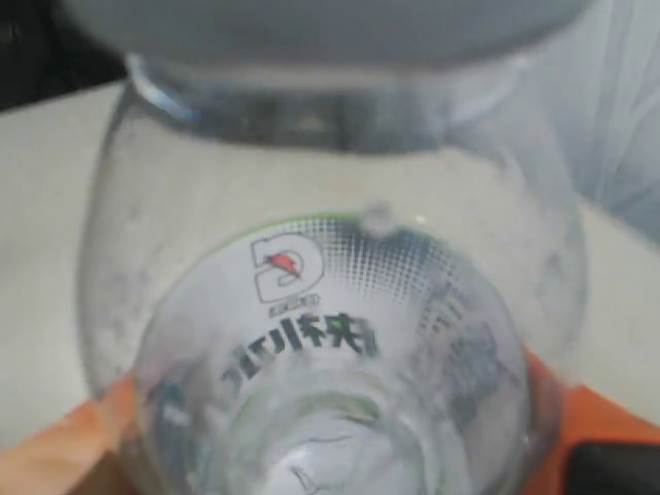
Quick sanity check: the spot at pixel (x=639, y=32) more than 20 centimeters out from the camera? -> yes
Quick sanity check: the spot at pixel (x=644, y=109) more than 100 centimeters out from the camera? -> no
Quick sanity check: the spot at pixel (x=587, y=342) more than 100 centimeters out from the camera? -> no
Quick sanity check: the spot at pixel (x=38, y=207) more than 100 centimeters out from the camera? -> no
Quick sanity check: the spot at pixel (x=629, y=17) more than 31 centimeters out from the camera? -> yes
